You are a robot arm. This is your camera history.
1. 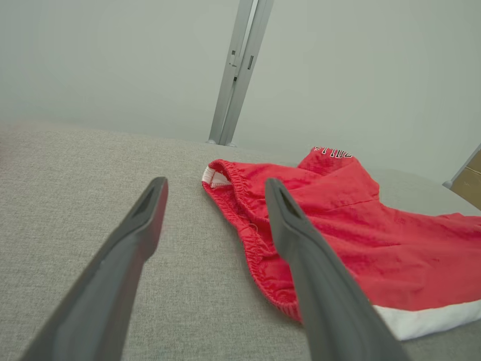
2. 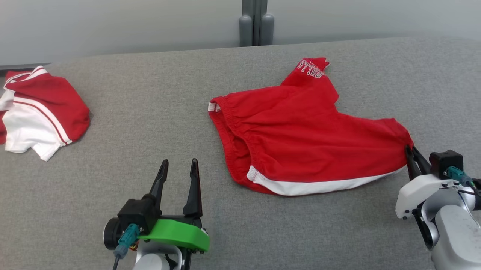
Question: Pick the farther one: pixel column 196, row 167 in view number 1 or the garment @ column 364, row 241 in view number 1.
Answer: pixel column 196, row 167 in view number 1

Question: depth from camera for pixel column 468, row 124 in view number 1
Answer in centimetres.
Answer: roughly 95.2 centimeters

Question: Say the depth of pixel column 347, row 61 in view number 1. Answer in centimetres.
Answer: roughly 71.7 centimeters

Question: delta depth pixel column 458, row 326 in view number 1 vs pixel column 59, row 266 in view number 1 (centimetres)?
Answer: roughly 8.1 centimeters

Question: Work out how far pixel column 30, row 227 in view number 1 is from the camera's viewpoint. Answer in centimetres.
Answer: roughly 19.6 centimeters

